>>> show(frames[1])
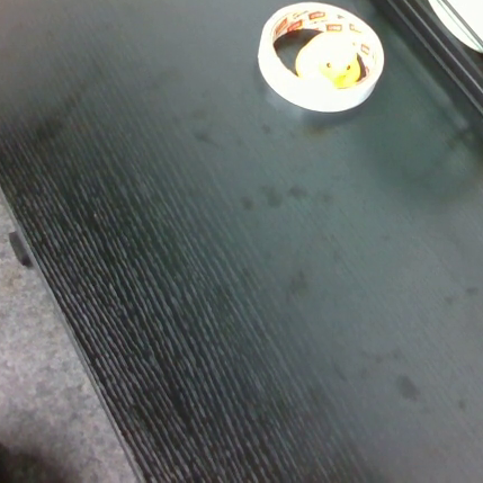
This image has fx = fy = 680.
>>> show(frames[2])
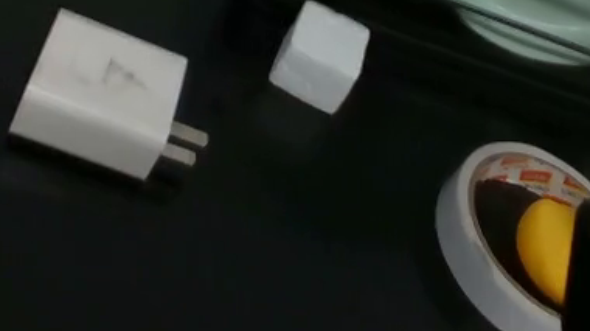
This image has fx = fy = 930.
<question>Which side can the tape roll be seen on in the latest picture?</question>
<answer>right</answer>
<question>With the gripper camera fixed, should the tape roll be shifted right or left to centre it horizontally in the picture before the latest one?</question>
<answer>left</answer>
